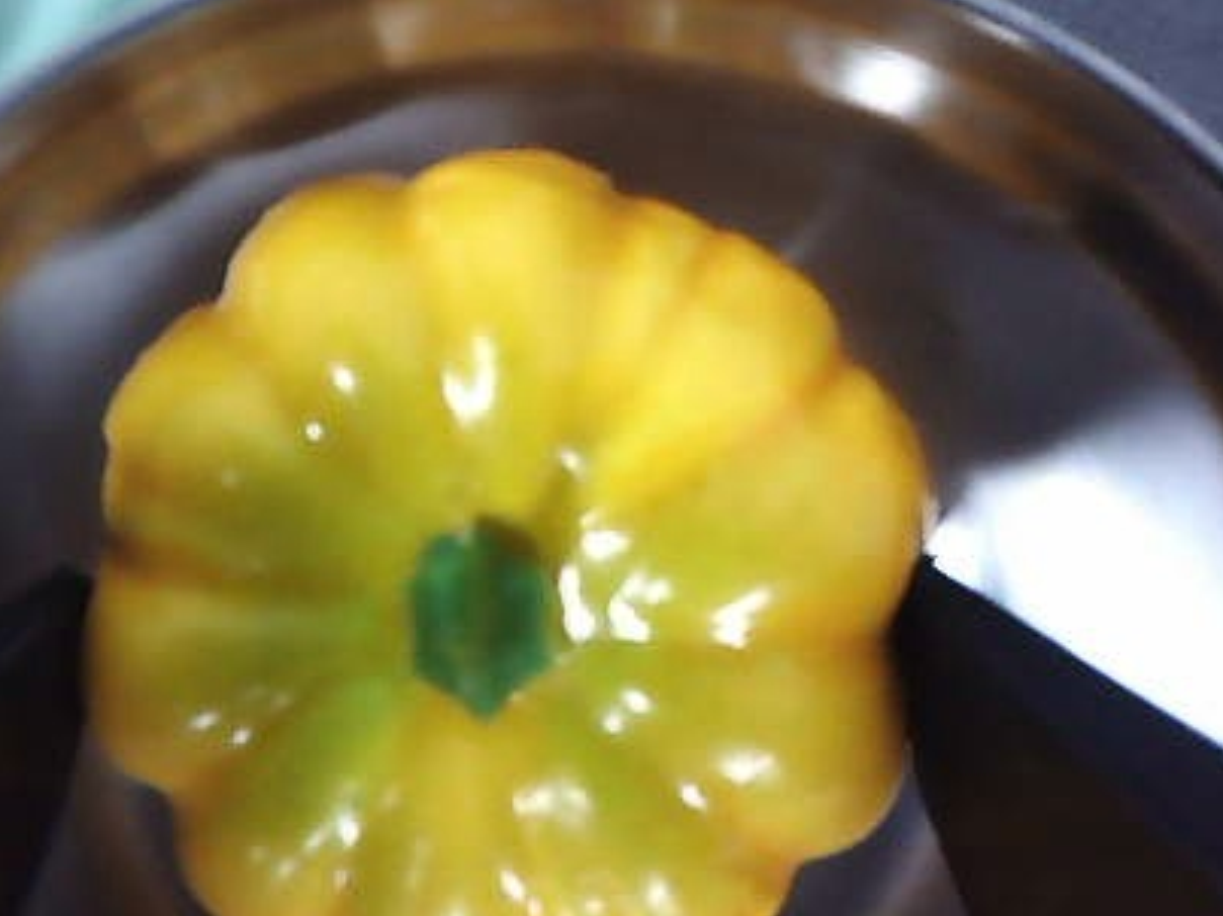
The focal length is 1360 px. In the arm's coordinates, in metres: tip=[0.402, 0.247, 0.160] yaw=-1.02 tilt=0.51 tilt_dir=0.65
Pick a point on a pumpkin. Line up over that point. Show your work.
Pumpkin: pixel (502, 577)
Where the gripper would land: (499, 611)
Offset right in the picture ≈ 0.001 m
Offset up in the picture ≈ 0.005 m
Picture right, in the arm's axes = (cos(yaw), sin(yaw)) = (cos(-1.02), sin(-1.02)) = (0.523, -0.852)
Picture up, in the arm's axes = (-sin(yaw), cos(yaw)) = (0.852, 0.523)
Move = offset right · picture right + offset up · picture up = 0.001 · (0.523, -0.852) + 0.005 · (0.852, 0.523) = (0.005, 0.002) m
Target = tip + move = (0.402, 0.247) + (0.005, 0.002) = (0.407, 0.249) m
Length of the move = √(0.005² + 0.002²) = 0.005 m
Lined up to begin with (within 0.02 m)? 0.005 < 0.02, so yes
